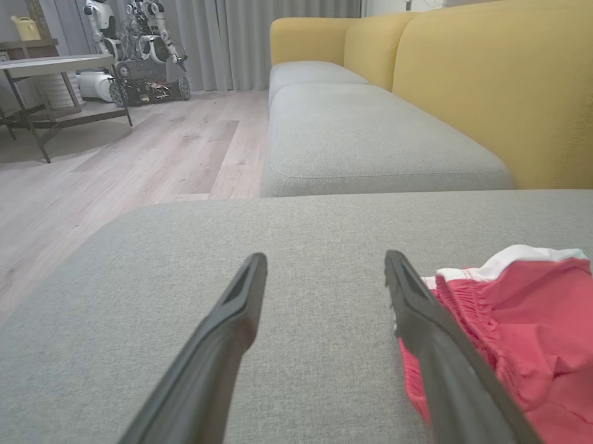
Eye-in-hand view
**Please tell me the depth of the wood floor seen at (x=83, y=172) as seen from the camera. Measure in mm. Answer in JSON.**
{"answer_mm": 1533}

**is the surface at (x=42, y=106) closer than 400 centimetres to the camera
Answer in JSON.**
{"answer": true}

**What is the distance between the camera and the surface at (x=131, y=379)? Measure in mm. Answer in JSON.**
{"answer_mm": 217}

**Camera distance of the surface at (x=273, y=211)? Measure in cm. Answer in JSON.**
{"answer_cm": 41.9}

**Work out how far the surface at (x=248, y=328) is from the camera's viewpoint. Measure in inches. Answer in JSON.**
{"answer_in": 3.1}

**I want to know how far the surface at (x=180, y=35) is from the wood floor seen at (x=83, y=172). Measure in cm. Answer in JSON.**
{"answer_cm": 239.2}

